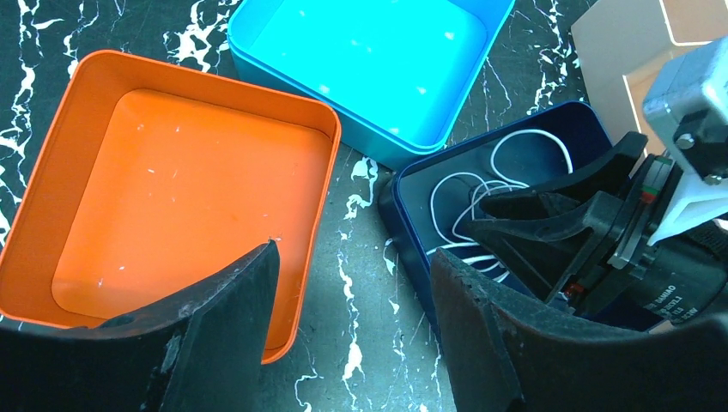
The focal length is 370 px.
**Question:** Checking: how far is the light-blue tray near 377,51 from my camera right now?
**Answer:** 0.343 metres.

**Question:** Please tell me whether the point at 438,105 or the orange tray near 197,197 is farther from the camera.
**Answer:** The point at 438,105.

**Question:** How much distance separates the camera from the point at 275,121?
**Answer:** 0.315 metres.

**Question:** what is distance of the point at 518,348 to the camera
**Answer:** 0.070 metres.

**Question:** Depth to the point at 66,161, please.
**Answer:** 0.258 metres.

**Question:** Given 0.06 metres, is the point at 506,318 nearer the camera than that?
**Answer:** Nope.

